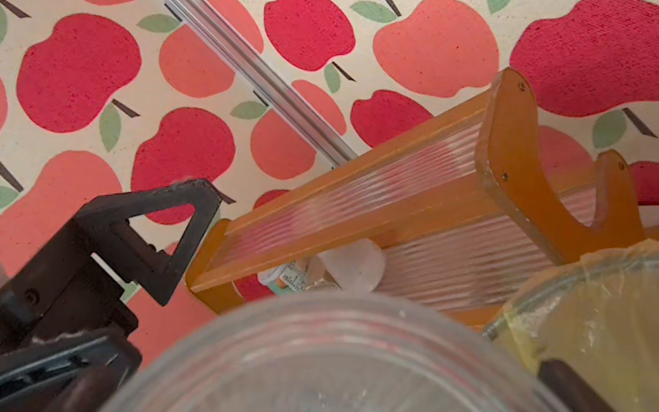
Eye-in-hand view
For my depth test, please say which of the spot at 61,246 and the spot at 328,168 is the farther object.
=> spot at 328,168
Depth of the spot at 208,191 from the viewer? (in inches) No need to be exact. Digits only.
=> 9
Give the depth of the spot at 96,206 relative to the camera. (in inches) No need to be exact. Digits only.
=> 10
